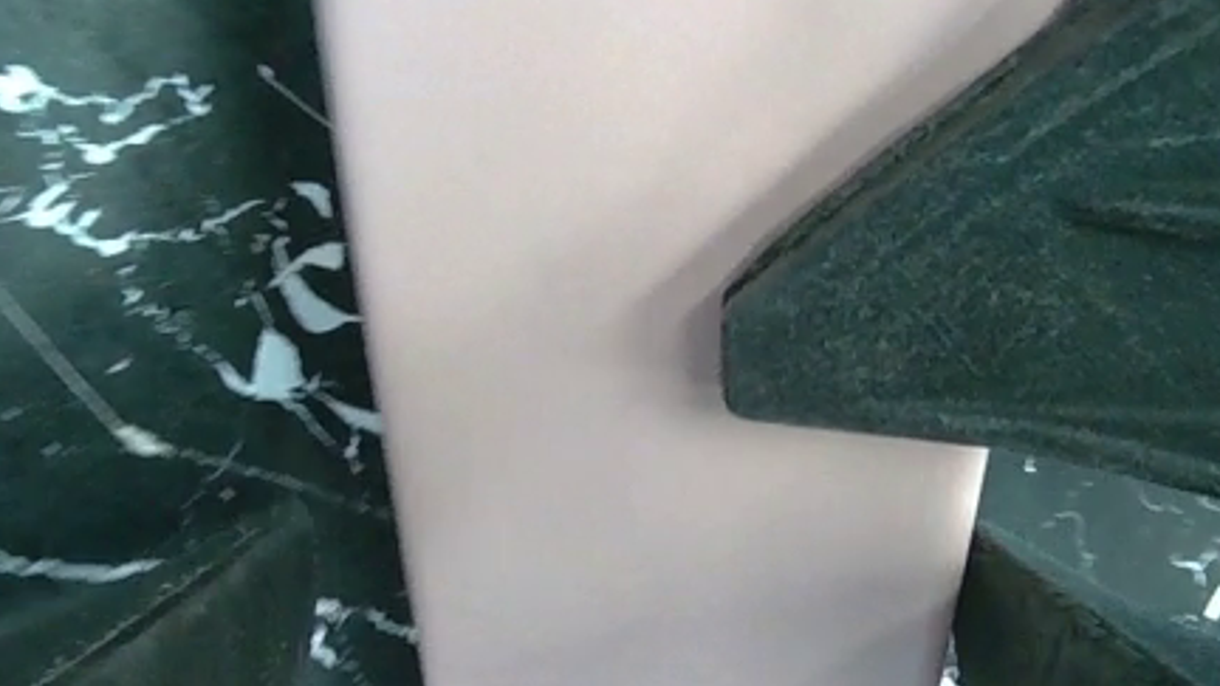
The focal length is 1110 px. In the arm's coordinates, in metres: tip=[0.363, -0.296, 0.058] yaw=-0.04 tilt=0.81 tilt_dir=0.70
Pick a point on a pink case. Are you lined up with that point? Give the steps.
Pink case: at (631, 18)
Going straight down, the gripper lands at: (618, 539)
Offset right in the image ≈ -0.016 m
Offset up in the image ≈ 0.066 m
Image right, in the arm's axes = (cos(yaw), sin(yaw)) = (cos(-0.04), sin(-0.04)) = (0.999, -0.040)
Image up, in the arm's axes = (-sin(yaw), cos(yaw)) = (0.040, 0.999)
Move = offset right × image right + offset up × image up = -0.016 × (0.999, -0.040) + 0.066 × (0.040, 0.999) = (-0.013, 0.067) m
New position = tip + move = (0.363, -0.296) + (-0.013, 0.067) = (0.350, -0.229) m
Distance to move = √((-0.013)² + 0.067²) = 0.068 m
Lined up (within 0.02 m)? 0.068 ≥ 0.02, so no
